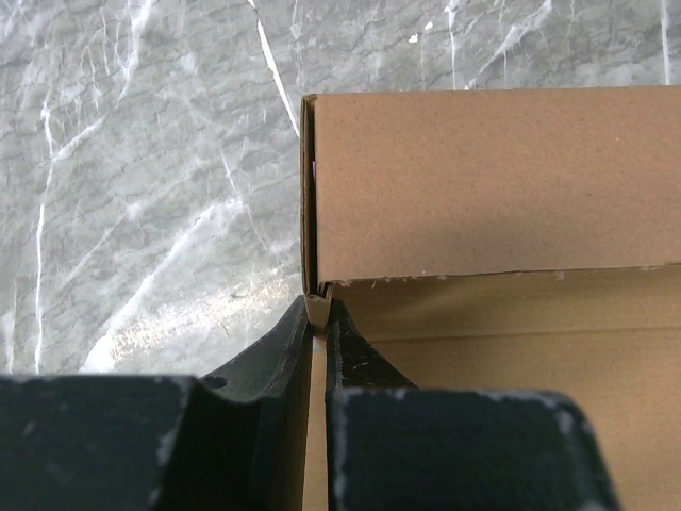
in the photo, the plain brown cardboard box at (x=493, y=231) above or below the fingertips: above
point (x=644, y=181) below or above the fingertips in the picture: above
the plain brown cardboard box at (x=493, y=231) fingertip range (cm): 7
